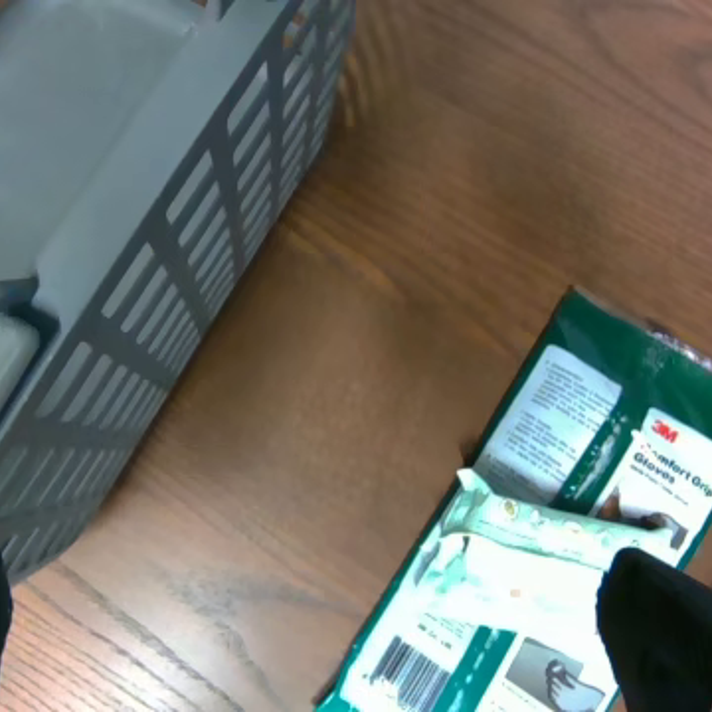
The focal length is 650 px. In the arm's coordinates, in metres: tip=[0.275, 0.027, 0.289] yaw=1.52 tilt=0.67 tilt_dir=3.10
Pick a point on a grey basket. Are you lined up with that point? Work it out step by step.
Grey basket: at (0, 200)
Spot straight below the gripper: (295, 520)
Gap right in the image ≈ -0.191 m
Gap up in the image ≈ 0.196 m
Image right, in the arm's axes = (cos(yaw), sin(yaw)) = (cos(1.52), sin(1.52)) = (0.051, 0.999)
Image up, in the arm's axes = (-sin(yaw), cos(yaw)) = (-0.999, 0.051)
Move = gap right * image right + gap up * image up = -0.191 * (0.051, 0.999) + 0.196 * (-0.999, 0.051) = (-0.206, -0.181) m
New position = tip + move = (0.275, 0.027) + (-0.206, -0.181) = (0.069, -0.154) m
Length of the move = sqrt((-0.206)^2 + (-0.181)^2) = 0.274 m
Lined up (within 0.02 m)? 0.274 >= 0.02, so no
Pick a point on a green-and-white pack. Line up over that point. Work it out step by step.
Green-and-white pack: at (629, 428)
Spot straight below the gripper: (295, 520)
Gap right in the image ≈ 0.197 m
Gap up in the image ≈ 0.056 m
Image right, in the arm's axes = (cos(yaw), sin(yaw)) = (cos(1.52), sin(1.52)) = (0.051, 0.999)
Image up, in the arm's axes = (-sin(yaw), cos(yaw)) = (-0.999, 0.051)
Move = gap right * image right + gap up * image up = 0.197 * (0.051, 0.999) + 0.056 * (-0.999, 0.051) = (-0.046, 0.200) m
New position = tip + move = (0.275, 0.027) + (-0.046, 0.200) = (0.229, 0.227) m
Length of the move = sqrt((-0.046)^2 + 0.200^2) = 0.205 m
Already lined up (within 0.02 m)? 0.205 >= 0.02, so no
